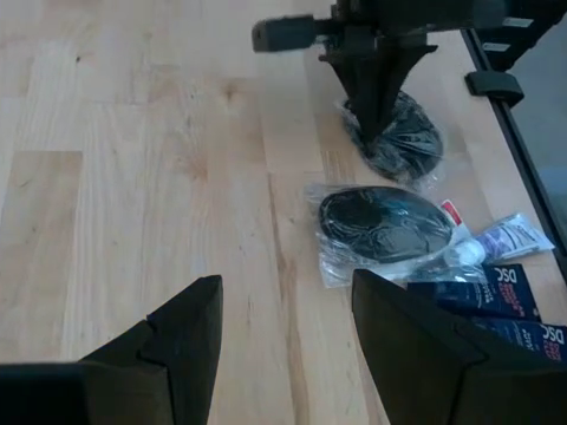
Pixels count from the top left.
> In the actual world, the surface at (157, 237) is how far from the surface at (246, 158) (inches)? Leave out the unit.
3.7
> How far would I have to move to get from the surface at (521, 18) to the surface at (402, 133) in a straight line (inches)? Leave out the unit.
14.8
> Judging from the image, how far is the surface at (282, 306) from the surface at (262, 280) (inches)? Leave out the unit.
0.9
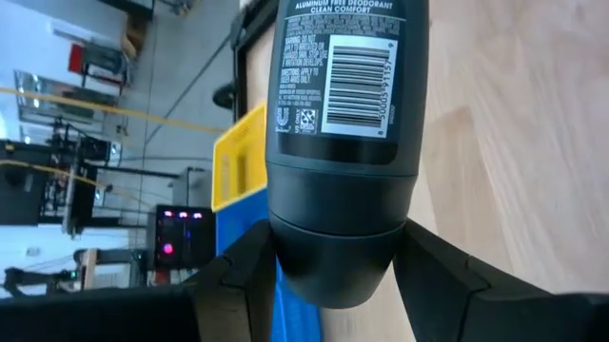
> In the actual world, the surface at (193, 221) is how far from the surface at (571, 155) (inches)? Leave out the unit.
99.3
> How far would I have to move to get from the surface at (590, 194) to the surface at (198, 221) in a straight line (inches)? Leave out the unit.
99.7
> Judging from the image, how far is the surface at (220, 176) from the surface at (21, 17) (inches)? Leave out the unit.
228.4
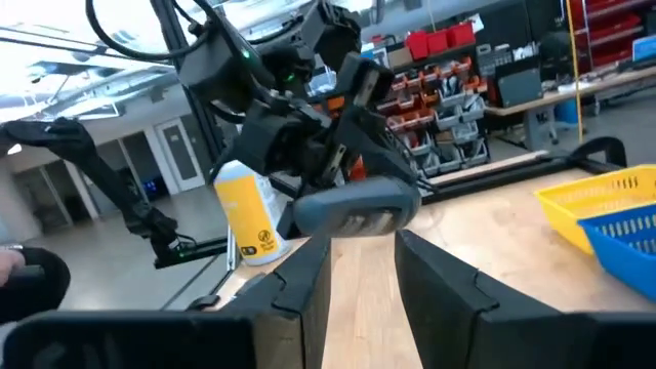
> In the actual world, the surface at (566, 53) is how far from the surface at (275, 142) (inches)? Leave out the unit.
109.1
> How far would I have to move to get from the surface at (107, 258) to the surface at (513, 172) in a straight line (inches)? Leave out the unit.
194.7
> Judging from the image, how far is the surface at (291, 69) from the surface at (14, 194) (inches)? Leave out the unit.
240.0
